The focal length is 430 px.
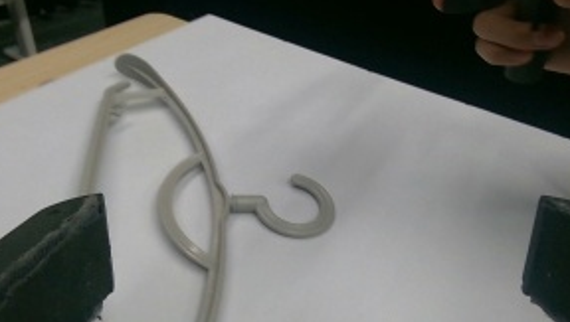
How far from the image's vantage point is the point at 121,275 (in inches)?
10.63

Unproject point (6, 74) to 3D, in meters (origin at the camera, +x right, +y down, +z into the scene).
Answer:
(-0.311, -0.098, 0.476)

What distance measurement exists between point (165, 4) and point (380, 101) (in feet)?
3.65

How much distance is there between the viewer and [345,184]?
0.37 m

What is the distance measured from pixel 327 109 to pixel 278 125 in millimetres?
69

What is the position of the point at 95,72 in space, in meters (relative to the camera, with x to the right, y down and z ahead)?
(-0.205, -0.096, 0.463)

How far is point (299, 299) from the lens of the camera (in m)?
0.28

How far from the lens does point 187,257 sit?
0.29 m

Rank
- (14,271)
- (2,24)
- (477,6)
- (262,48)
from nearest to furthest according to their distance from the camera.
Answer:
(14,271) < (477,6) < (262,48) < (2,24)

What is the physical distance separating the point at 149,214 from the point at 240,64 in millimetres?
266

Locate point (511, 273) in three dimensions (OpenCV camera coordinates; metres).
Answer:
(0.171, 0.085, 0.321)

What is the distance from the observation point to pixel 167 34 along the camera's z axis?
56.3cm

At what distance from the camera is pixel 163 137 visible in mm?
390

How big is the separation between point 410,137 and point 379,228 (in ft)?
0.48

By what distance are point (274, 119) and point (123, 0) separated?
1341 millimetres

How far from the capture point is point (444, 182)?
1.300 ft

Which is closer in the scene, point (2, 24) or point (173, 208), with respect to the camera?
point (173, 208)

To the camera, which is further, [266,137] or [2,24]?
[2,24]

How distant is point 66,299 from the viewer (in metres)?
0.07

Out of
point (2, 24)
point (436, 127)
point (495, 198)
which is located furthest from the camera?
point (2, 24)

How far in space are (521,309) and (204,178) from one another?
255 millimetres

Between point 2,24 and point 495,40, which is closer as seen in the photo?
point 495,40

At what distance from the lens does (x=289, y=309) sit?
10.58 inches
